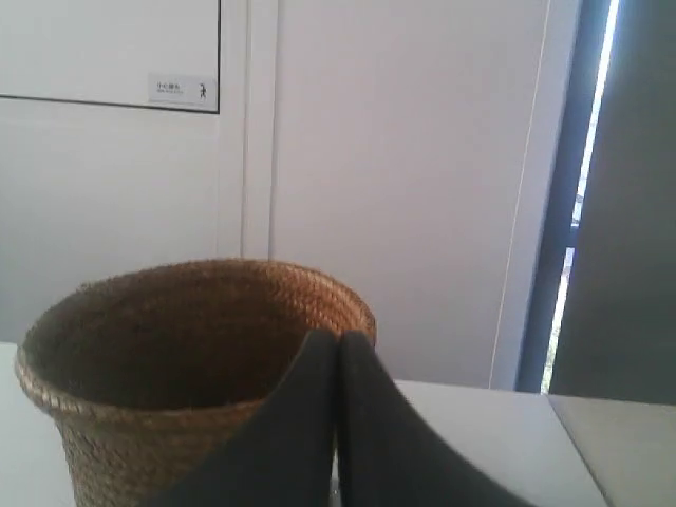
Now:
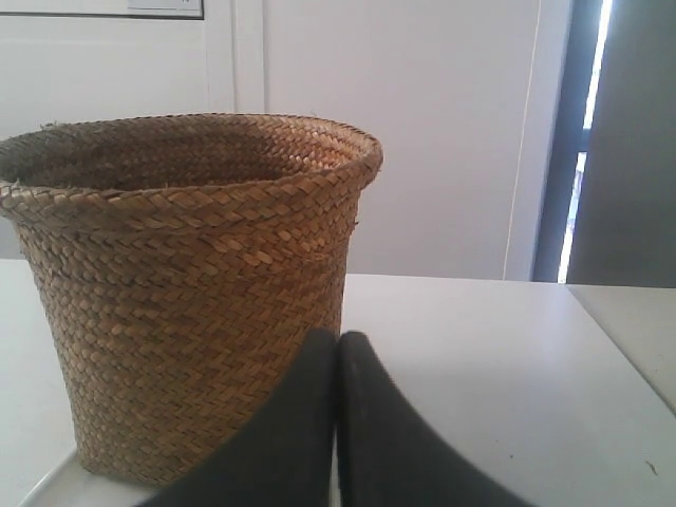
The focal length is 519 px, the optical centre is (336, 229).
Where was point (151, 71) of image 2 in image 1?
[166, 158]
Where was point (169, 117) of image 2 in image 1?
[189, 261]
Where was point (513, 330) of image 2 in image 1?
[496, 454]
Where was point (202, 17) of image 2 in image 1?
[217, 111]
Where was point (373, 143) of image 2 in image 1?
[368, 322]
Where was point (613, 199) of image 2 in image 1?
[598, 299]
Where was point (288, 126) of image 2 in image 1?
[294, 276]
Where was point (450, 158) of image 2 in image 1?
[444, 252]
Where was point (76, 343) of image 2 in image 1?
[96, 505]
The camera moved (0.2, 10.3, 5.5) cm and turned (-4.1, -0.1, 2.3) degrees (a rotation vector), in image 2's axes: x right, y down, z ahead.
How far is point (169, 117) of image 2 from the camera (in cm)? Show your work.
Match in image 1: (189, 261)
Lens distortion: small
Corrected for the turn = (189, 261) rotated by (4.1, 0.1, -2.3) degrees = (191, 230)
Parallax in y = 230 - 117 = 113 px
Pixels from centre = 230 - 229 = 1 px
Depth = (focal length · move down - pixels from centre · move ahead) / parallax = (519 · 10.3 - 1 · 5.5) / 113 = (5345.7 - 5.5) / 113 = 5340.2 / 113 = 47.3 cm
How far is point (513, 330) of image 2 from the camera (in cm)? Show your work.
Match in image 1: (496, 454)
Lens distortion: small
Corrected for the turn = (496, 454) rotated by (4.1, 0.1, -2.3) degrees = (501, 405)
Parallax in y = 405 - 330 = 75 px
Pixels from centre = 405 - 229 = 176 px
Depth = (focal length · move down - pixels from centre · move ahead) / parallax = (519 · 10.3 - 176 · 5.5) / 75 = (5345.7 - 968) / 75 = 4377.7 / 75 = 58.4 cm
